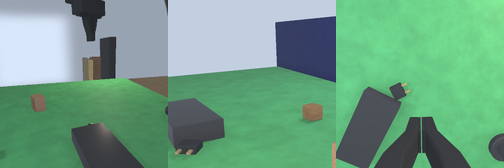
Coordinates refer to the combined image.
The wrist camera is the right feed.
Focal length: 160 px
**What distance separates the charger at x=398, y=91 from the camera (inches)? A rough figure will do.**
17 inches

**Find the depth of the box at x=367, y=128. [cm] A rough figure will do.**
44 centimeters

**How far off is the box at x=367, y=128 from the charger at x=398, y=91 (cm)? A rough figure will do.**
14 centimeters

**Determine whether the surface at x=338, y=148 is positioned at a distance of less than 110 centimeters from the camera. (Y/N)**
Y

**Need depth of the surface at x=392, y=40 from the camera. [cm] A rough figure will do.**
42 centimeters

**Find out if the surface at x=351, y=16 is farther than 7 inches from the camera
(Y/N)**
Y

